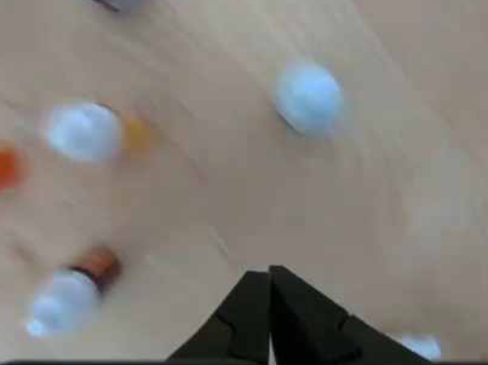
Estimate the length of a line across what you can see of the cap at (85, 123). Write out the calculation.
Actual size ≈ 1.8 cm
Edges: (82, 160), (87, 101)
Size in the image = √((87 - 82)² + (160 - 101)²) = 59 px
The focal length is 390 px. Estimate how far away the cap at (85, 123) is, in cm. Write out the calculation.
Distance = focal length × actual size / size in the image = 390 × 1.8 / 59 = 11.9 cm
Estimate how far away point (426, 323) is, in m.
0.16
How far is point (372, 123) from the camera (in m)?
0.14
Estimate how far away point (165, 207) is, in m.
0.16
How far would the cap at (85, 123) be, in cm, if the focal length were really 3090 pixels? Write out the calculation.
Distance = focal length × actual size / size in the image = 3090 × 1.8 / 59 = 94.3 cm
